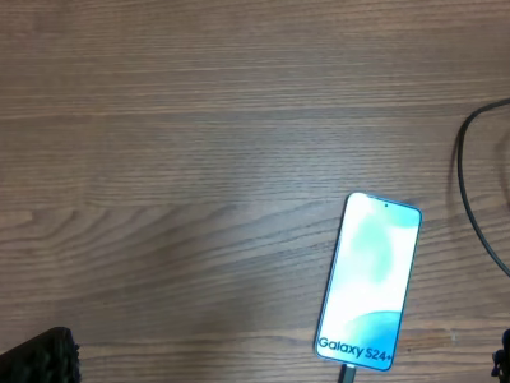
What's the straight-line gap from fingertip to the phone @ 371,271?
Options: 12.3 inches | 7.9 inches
12.3 inches
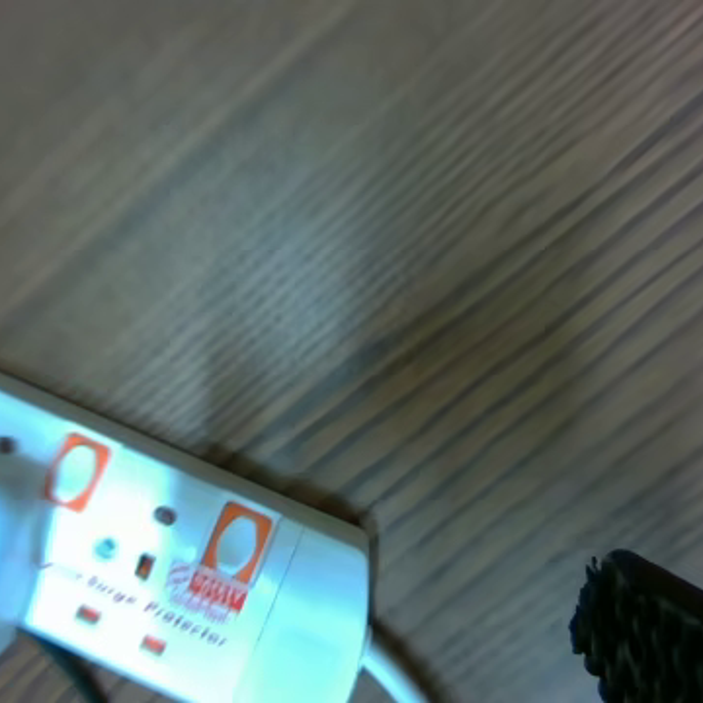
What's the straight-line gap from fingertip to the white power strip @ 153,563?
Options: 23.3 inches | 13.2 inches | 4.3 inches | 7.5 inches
4.3 inches
